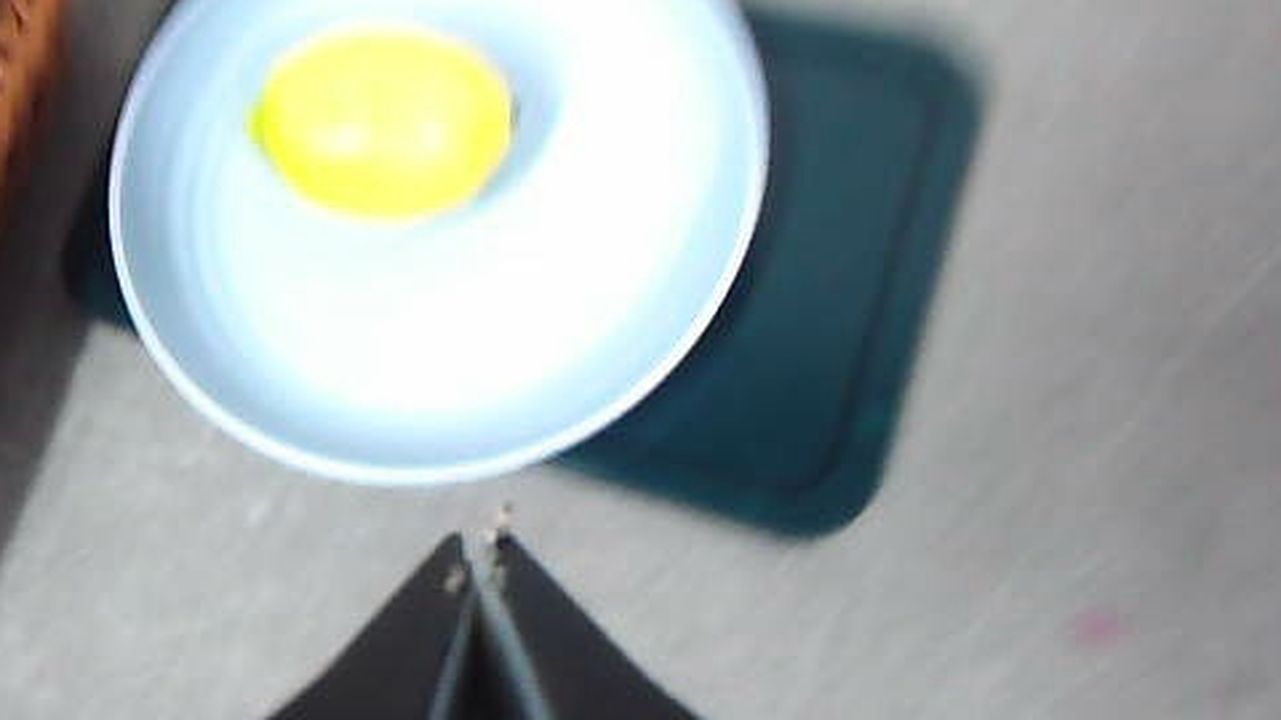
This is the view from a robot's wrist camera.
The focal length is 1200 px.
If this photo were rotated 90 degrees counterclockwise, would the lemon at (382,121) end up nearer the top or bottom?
bottom
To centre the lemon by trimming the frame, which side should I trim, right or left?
right
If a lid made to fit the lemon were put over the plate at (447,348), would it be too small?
yes
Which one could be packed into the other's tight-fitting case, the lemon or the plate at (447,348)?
the lemon
